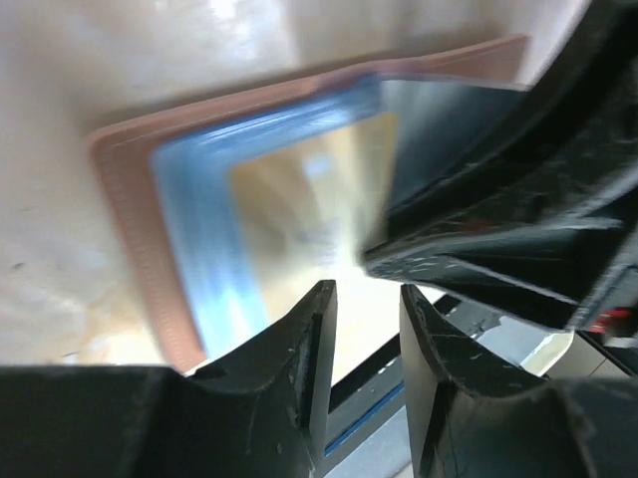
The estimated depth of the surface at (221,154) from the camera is 0.116 meters.
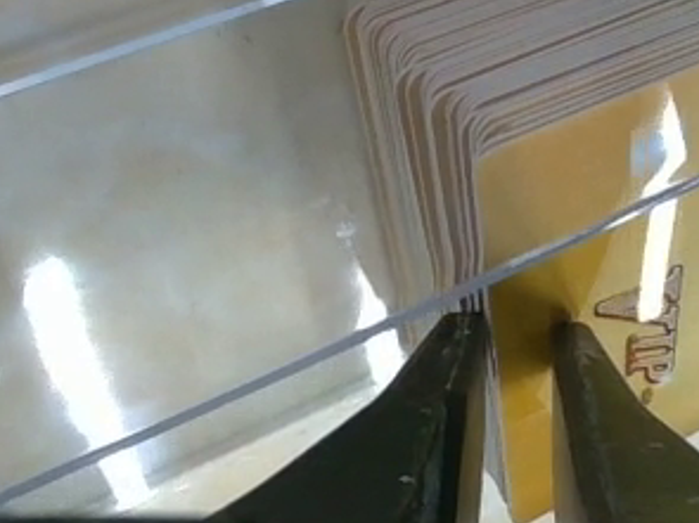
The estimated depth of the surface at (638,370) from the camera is 0.159 meters.
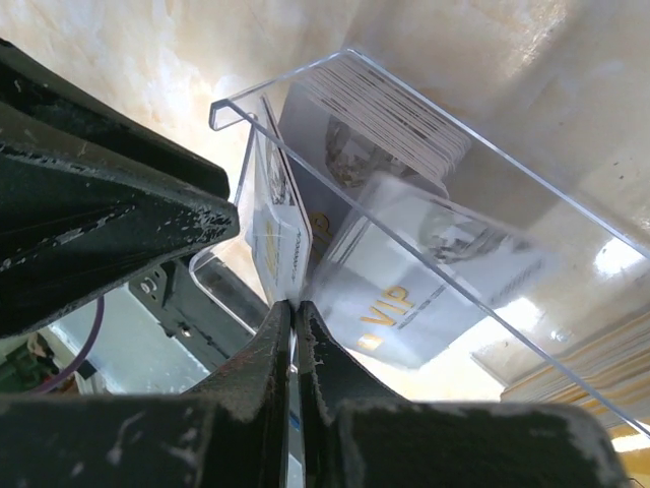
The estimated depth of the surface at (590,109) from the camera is 0.123 meters.
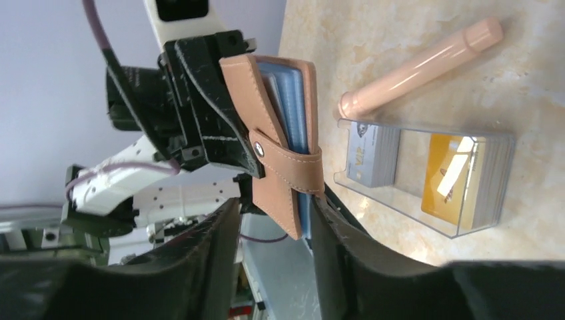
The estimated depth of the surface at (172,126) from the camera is 0.310 meters.
